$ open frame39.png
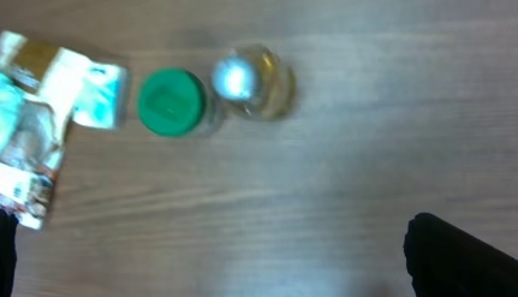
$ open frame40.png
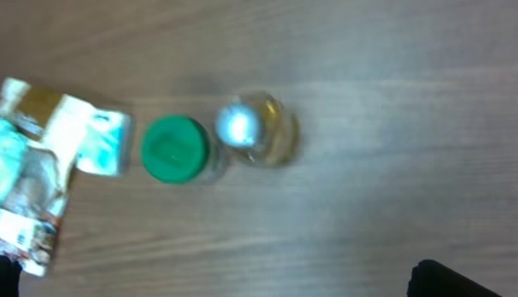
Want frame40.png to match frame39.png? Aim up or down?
down
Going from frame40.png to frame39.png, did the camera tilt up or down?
down
